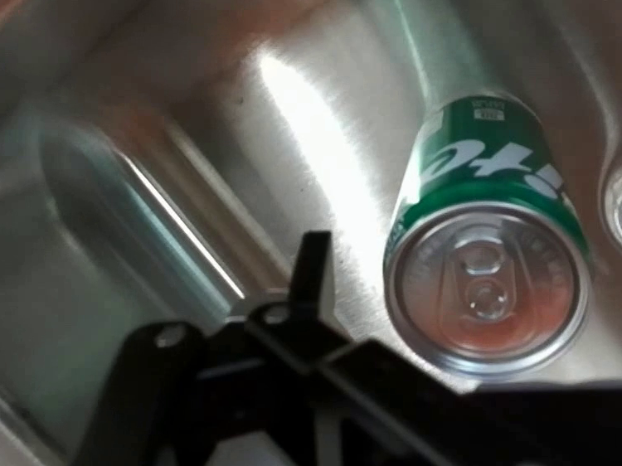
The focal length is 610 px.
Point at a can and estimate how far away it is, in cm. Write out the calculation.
Position in the image: (485, 254)
Endpoints: (387, 243), (581, 228)
Apparent span = sqrt((581 - 387)**2 + (243 - 228)**2) = 195 px
Real span ~ 5.0 cm
Distance from the camera = focal length * real span / apparent span = 610 * 5.0 / 195 = 15.6 cm
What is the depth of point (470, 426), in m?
0.078
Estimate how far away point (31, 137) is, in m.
0.223
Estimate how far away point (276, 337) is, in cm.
10.9
